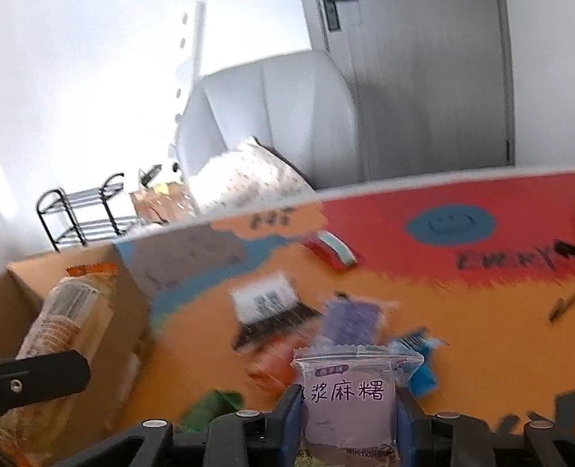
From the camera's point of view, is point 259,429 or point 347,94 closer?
point 259,429

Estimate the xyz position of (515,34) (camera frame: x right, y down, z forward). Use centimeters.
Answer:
(91.2, -88.0, 149.4)

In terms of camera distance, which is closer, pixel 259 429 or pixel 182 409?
pixel 259 429

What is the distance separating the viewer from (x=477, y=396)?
0.773ft

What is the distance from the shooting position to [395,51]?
5.682 ft

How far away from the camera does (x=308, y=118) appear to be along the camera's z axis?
3.429 ft

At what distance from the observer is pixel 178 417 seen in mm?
286

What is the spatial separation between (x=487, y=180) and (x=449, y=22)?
1476 millimetres

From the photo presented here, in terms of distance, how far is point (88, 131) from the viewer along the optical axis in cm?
208.2

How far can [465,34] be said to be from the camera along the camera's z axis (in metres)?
1.631

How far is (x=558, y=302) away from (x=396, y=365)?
9.18 inches

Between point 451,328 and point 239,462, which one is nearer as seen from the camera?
point 239,462

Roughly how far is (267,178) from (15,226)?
2296mm

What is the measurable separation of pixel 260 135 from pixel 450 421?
1.058 m

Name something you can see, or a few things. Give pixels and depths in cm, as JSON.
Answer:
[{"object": "loose snacks", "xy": [339, 315], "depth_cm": 29.8}, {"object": "small purple mochi packet", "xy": [348, 402], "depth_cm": 12.3}]

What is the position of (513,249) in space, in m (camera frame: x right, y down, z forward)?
(0.209, 0.010, 0.361)

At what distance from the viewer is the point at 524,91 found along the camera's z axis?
5.082 ft

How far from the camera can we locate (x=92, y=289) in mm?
183
